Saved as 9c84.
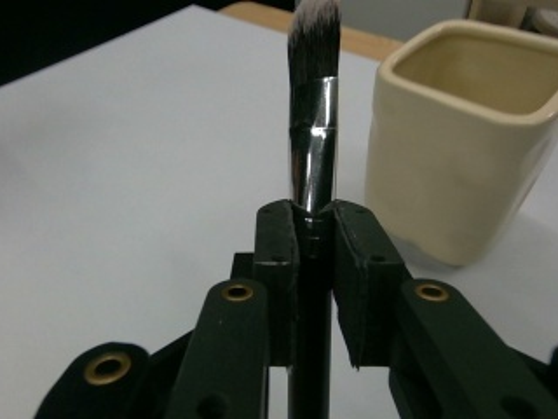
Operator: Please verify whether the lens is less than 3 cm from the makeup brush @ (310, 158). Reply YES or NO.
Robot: NO
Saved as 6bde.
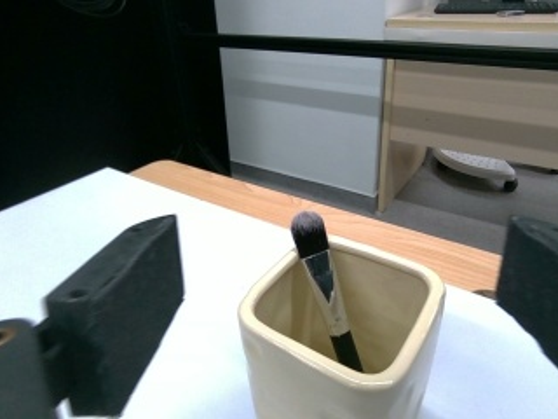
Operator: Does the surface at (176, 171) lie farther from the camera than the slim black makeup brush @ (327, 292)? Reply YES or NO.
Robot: YES
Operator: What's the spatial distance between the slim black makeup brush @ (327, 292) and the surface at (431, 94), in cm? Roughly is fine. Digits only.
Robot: 124
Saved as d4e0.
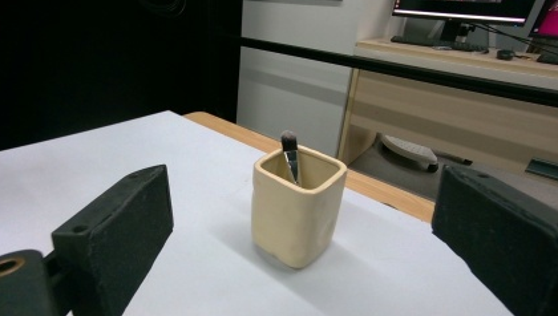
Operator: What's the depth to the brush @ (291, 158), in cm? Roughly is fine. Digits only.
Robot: 33
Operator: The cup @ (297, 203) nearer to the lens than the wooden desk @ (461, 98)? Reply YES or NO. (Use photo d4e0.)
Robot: YES
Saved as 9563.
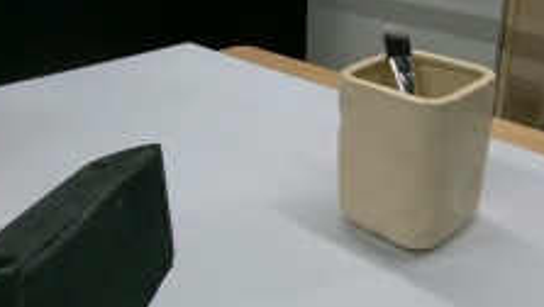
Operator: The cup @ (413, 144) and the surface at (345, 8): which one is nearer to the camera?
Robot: cup @ (413, 144)
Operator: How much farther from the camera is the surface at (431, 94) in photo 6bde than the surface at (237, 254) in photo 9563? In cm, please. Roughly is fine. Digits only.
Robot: 91
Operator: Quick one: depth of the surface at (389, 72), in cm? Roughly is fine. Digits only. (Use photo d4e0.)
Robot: 105
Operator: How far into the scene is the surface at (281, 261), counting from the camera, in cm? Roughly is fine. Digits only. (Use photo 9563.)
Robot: 33
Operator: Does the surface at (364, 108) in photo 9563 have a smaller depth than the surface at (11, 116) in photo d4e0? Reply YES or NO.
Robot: YES
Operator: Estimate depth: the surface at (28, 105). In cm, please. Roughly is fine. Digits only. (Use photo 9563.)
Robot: 59
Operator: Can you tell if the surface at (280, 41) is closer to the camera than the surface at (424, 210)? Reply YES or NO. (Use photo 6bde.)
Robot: YES
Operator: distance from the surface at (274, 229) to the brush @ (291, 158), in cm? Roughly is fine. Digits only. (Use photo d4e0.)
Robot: 8
